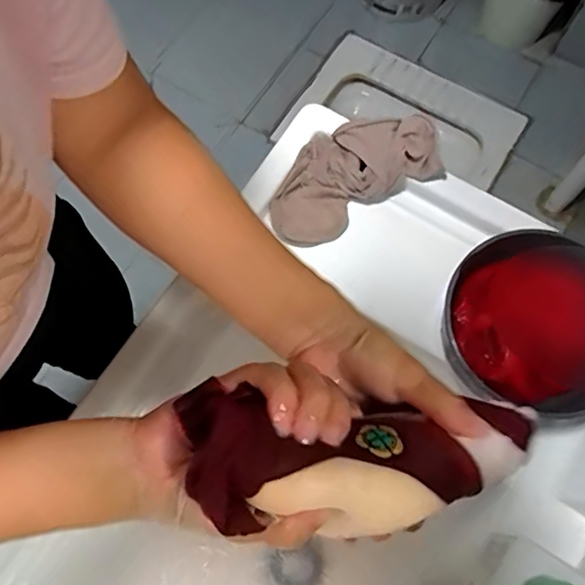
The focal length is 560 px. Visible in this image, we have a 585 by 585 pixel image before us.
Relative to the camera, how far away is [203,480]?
0.236m

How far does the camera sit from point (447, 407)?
28.1cm

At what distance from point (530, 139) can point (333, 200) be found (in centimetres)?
115.8

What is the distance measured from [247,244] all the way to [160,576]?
15.57 inches

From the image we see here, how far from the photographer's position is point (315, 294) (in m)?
0.345

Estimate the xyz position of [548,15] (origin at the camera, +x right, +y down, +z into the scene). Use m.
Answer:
(0.648, -0.702, 1.465)

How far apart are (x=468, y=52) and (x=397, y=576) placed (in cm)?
151.7

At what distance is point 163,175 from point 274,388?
0.542 ft

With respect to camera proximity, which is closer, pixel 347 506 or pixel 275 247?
pixel 347 506

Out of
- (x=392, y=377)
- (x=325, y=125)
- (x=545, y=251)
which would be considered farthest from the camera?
(x=325, y=125)

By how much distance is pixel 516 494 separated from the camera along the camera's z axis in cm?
51.1

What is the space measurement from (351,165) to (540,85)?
1249 millimetres

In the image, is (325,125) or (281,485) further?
(325,125)

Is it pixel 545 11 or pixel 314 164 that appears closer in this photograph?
pixel 314 164

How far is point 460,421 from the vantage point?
0.901 feet

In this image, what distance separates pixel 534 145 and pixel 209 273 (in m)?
1.413

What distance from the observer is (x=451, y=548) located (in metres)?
0.510

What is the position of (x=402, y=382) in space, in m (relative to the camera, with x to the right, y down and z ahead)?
(0.058, 0.048, 0.301)

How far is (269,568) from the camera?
57.3 centimetres

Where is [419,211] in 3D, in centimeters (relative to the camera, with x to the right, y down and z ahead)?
(13.0, -8.3, 58.6)

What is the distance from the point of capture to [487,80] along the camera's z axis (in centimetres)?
160.5

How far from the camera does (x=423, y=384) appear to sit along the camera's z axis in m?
0.292

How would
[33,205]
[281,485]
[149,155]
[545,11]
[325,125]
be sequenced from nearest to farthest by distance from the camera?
[281,485]
[33,205]
[149,155]
[325,125]
[545,11]
